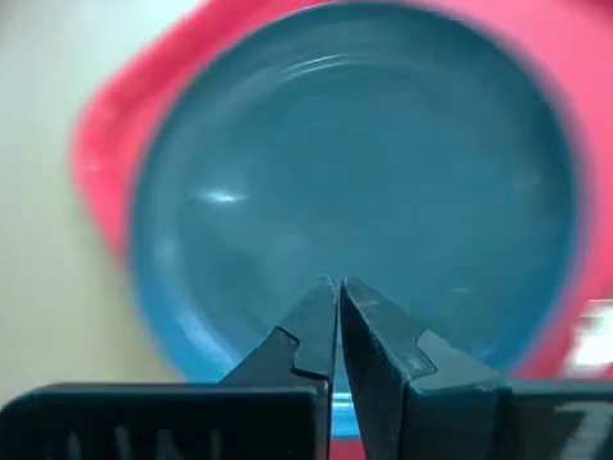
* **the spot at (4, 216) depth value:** 13.7 inches.
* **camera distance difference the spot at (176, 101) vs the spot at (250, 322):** 1.4 inches.
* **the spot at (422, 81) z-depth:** 9.3 inches.
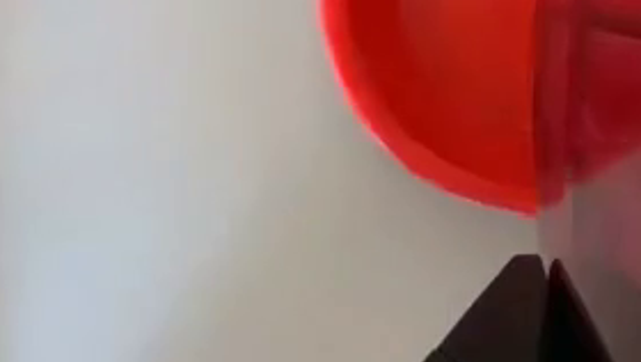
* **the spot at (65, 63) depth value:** 12.1 inches.
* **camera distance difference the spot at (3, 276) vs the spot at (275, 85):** 1.8 inches.
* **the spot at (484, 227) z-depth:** 11.0 inches.
